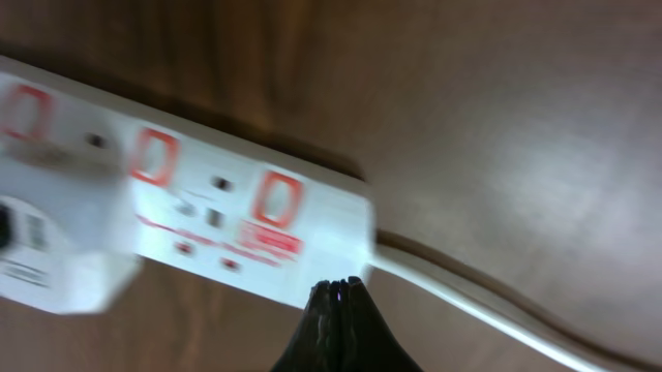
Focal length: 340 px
more remote of the point at <203, 28> and the point at <608, 336>:
The point at <608, 336>.
distance to the point at <402, 298> minus distance to the point at <319, 92>:
41 millimeters.
closest between the point at <637, 324> and the point at <62, 339>:
The point at <637, 324>.
distance between the point at <402, 298> and the point at <203, 28>:
164 millimeters.
the point at <62, 339> ↔ the point at <637, 324> distance:
355 millimeters.
